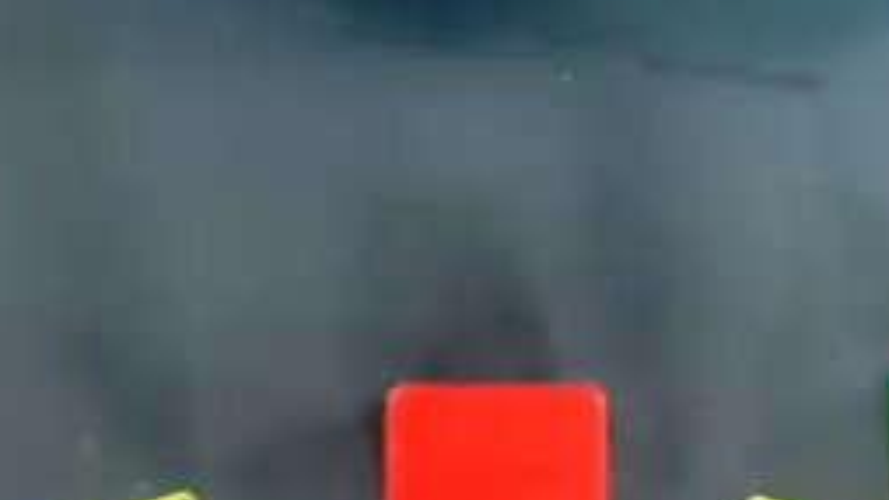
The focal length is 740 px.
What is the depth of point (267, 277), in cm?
12.7
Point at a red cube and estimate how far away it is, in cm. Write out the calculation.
Pixel: (495, 466)
Endpoints: (386, 493), (607, 493)
Apparent size = 607 - 386 = 221 px
Physical size ≈ 2.9 cm
Distance = focal length × physical size / apparent size = 740 × 2.9 / 221 = 9.7 cm
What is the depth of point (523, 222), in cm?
13.4
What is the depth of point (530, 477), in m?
0.094
